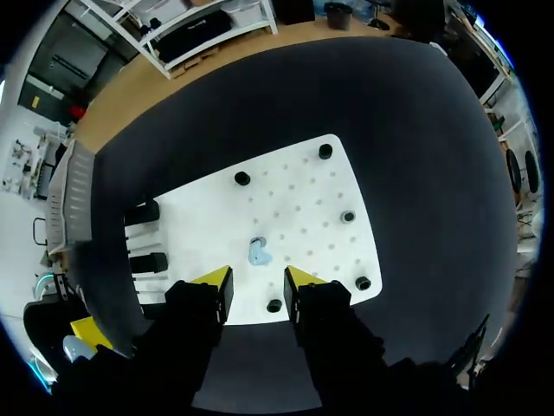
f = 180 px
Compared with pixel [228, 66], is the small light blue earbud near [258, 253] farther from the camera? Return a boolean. False
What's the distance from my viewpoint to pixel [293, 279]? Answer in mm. 91 mm.
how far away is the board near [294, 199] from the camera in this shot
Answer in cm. The depth is 16.2 cm.
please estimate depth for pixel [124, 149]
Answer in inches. The depth is 9.9 in.
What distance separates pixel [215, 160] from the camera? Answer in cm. Estimated at 19.4 cm.
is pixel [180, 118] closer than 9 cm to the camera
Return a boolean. False
